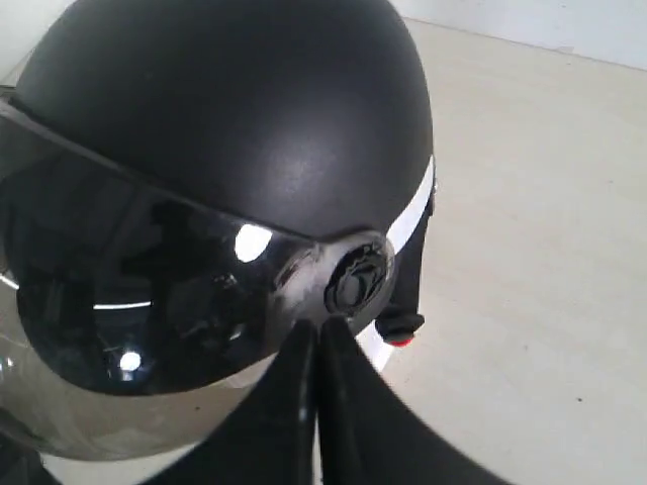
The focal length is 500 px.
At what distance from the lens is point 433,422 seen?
465mm

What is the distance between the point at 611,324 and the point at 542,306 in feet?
0.194

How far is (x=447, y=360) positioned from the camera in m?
0.486

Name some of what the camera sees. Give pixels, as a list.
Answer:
- visor pivot (355,278)
- helmet (242,112)

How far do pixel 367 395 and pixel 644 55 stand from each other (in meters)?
0.618

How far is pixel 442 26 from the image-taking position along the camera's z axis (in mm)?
676

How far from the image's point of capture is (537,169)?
0.552 metres

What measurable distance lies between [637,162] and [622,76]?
0.383 ft

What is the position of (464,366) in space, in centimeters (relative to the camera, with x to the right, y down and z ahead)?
(13.6, 13.8, 48.0)

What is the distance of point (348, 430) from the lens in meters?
0.073

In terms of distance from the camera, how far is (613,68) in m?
0.585

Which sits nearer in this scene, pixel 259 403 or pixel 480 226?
pixel 259 403

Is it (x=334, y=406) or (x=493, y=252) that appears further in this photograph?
(x=493, y=252)

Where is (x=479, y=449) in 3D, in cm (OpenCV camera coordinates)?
(14.0, 20.1, 44.6)

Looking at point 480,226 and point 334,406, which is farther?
point 480,226

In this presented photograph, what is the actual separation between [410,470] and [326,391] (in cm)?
3.5

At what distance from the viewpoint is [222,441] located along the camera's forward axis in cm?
6.9

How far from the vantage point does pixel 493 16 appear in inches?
24.13
